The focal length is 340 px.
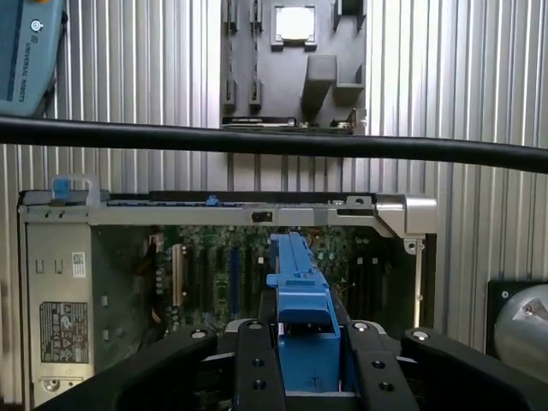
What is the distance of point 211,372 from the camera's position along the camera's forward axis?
0.328 ft

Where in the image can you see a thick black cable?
[256, 141]

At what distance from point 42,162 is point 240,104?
0.309 meters

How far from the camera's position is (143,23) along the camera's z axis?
0.486 metres

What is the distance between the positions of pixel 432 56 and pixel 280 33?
0.220 metres

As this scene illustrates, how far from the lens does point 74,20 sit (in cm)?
48.8

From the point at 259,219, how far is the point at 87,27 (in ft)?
1.346

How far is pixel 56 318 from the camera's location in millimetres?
343

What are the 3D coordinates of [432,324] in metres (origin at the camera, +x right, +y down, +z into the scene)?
(0.156, 0.114, 0.328)

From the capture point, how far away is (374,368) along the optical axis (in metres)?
0.084

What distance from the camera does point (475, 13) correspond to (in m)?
0.474

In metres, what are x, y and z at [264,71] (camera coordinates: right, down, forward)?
(-0.014, -0.195, 0.476)

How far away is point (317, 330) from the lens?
0.383 ft

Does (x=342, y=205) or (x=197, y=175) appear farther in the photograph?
(x=197, y=175)

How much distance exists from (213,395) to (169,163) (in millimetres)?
434

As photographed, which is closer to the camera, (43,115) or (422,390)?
(422,390)

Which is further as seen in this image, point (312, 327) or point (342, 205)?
point (342, 205)

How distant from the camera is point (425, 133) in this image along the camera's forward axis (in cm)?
48.4
